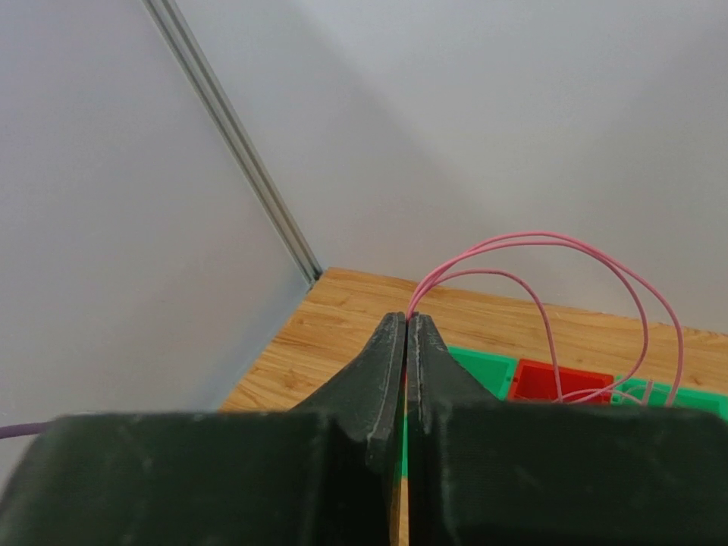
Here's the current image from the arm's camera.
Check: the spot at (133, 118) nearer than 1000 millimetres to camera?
Yep.
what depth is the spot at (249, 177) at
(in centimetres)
94.1
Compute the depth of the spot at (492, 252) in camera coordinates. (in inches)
30.5
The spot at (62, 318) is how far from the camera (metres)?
0.725
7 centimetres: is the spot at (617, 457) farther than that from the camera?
Nope.
